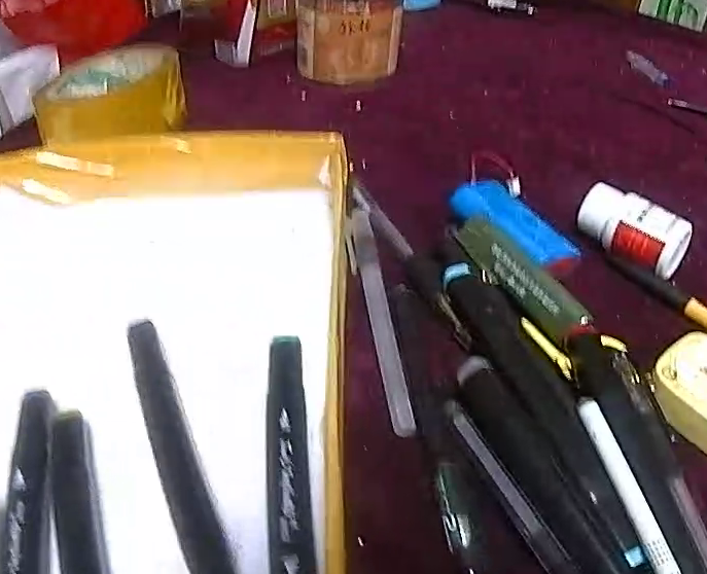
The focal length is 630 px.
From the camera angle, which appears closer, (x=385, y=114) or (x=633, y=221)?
(x=633, y=221)

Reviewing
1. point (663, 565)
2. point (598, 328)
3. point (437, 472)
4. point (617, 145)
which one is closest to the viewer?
point (663, 565)

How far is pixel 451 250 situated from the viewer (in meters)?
0.297

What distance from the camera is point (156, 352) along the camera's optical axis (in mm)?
244

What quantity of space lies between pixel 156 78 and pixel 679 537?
0.397 meters

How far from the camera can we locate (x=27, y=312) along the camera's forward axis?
27.7 centimetres

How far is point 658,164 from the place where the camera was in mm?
412

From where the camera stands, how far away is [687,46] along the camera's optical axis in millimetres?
666

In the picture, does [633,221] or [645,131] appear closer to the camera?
[633,221]

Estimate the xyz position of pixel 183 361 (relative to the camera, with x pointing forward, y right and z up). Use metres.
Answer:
(0.253, -0.070, -0.027)

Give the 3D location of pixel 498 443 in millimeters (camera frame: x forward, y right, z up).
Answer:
(213, 50, -55)

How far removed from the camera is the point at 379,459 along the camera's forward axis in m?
0.223

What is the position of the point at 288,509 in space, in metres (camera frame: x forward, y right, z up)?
(0.186, -0.021, -0.066)

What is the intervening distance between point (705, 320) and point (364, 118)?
0.874 ft

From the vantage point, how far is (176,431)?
21.3cm

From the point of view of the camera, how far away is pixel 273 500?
0.625 ft

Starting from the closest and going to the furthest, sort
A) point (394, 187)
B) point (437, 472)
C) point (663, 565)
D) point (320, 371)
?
point (663, 565) < point (437, 472) < point (320, 371) < point (394, 187)

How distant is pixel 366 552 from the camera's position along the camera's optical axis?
194 millimetres

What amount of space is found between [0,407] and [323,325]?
5.67 inches

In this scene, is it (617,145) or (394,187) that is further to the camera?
(617,145)

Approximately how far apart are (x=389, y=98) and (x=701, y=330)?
0.286 m

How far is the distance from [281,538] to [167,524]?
0.044m

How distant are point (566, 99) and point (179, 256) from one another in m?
0.338
